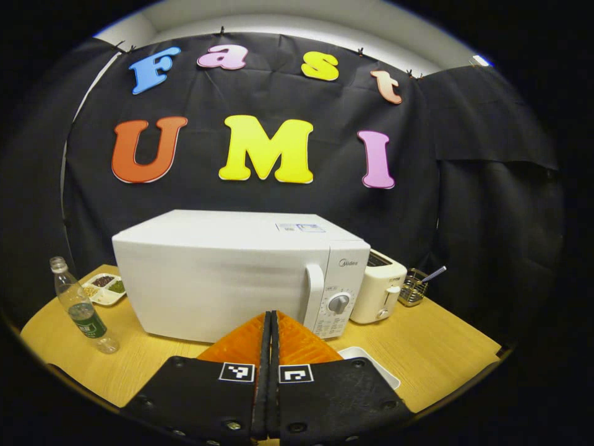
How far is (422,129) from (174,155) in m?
1.153

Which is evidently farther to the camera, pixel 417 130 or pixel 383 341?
pixel 417 130

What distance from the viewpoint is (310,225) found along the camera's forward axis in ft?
1.290

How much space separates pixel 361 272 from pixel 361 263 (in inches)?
0.76

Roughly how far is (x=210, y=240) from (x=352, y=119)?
780 millimetres

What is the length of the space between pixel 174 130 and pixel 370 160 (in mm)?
756

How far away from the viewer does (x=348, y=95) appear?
69.4 centimetres

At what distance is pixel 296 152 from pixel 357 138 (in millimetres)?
270

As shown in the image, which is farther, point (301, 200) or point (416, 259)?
point (416, 259)

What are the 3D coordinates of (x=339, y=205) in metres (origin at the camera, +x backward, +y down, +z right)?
(-0.710, -0.073, 0.156)

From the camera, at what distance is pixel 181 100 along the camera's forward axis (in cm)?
51.8

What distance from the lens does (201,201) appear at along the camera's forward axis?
60.3 centimetres

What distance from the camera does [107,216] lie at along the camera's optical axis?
47.0cm

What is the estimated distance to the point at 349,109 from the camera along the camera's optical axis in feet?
2.284

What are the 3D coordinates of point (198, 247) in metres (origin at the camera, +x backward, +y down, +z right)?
(-0.220, 0.034, -0.121)

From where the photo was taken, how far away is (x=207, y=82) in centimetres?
53.8

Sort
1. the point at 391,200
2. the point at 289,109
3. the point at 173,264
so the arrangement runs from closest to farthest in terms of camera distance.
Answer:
1. the point at 173,264
2. the point at 289,109
3. the point at 391,200

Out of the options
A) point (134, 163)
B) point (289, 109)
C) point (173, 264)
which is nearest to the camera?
point (173, 264)

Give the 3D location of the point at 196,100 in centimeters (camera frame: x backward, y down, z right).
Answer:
(-54.0, -53.6, -36.5)

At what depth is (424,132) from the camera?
0.782 metres

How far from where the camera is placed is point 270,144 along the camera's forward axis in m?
0.651

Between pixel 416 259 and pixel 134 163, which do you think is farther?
pixel 416 259

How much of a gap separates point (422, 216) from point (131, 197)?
3.982 ft
